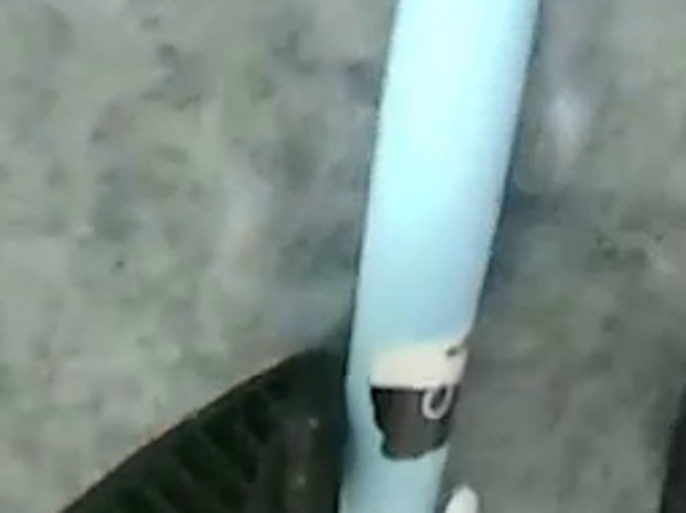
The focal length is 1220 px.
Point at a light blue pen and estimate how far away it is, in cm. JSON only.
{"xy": [482, 14], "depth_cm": 9.6}
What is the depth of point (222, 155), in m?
0.11
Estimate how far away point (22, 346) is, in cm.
11.8
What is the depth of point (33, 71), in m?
0.10
